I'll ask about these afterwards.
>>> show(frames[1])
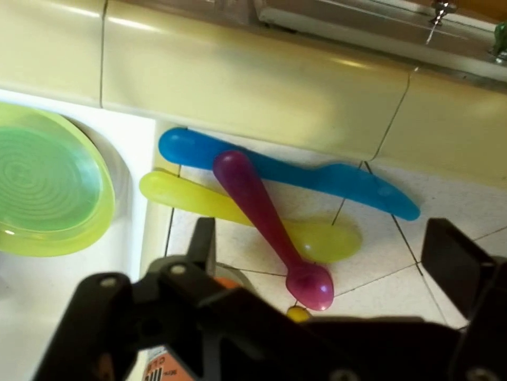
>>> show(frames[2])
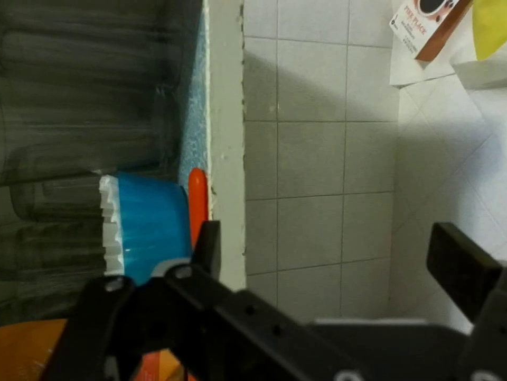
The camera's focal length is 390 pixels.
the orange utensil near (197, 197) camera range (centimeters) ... 23
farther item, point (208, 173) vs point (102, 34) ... point (102, 34)
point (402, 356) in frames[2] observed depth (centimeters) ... 9
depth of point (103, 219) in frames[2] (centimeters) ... 34
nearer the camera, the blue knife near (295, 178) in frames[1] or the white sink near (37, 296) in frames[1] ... blue knife
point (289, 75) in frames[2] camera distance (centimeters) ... 53
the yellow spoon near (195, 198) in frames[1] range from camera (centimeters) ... 24
